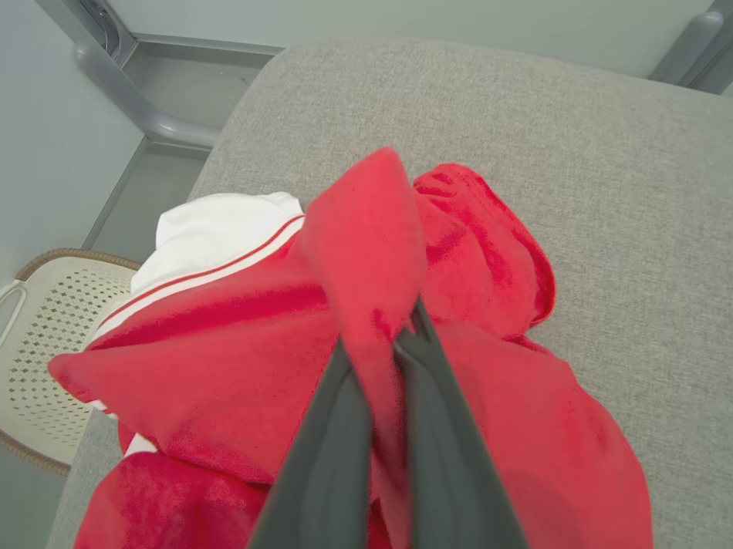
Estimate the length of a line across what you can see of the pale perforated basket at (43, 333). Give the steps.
Real size ≈ 27.6 cm
Edges: (6, 446), (71, 249)
Size in pixels = √((71 − 6)² + (446 − 249)²) = 207 px
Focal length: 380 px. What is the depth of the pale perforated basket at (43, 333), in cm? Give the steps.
Depth = focal length × real size ÷ size in pixels = 380 × 27.6 ÷ 207 = 50.7 cm
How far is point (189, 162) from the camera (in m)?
0.663
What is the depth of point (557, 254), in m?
0.230
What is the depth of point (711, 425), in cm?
19.3
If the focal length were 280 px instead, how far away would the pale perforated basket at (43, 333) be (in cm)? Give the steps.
Depth = focal length × real size ÷ size in pixels = 280 × 27.6 ÷ 207 = 37.3 cm
